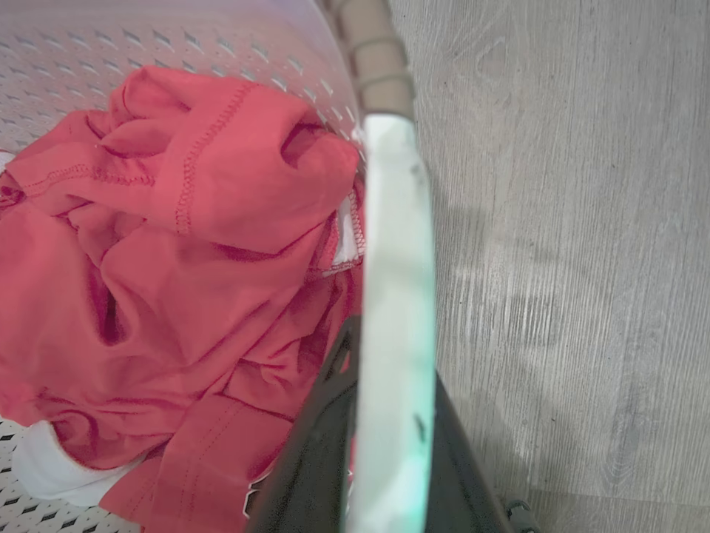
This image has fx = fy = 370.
Query: Determine whether the spot at (708, 25) is located at a distance greater than 70 cm from the camera. Return a boolean.
Result: False
Query: Say whether the spot at (564, 232) is located less than 20 cm from the camera that shot this. Return a boolean.
Result: False
Query: i need the depth for the spot at (12, 433)
Give it in centimetres. Tell me briefly.
Result: It's about 17.9 cm away.
Query: Looking at this photo, what's the depth of the spot at (584, 62) (centimetres)? Tell me briefly.
Result: The spot at (584, 62) sits about 30.9 cm away.
Query: Between the spot at (704, 55) and the spot at (23, 397), which is nearer the lens? Tell me briefly.
Result: the spot at (23, 397)
Query: Depth of the spot at (19, 423) from the viewer (centimetres)? Tell me briefly.
Result: Around 17.5 cm.
Query: Tell me the distance between the spot at (12, 433) and the spot at (23, 397). Give it in centimetres. Tell me briefly.
Result: Best guess: 2.4 cm.
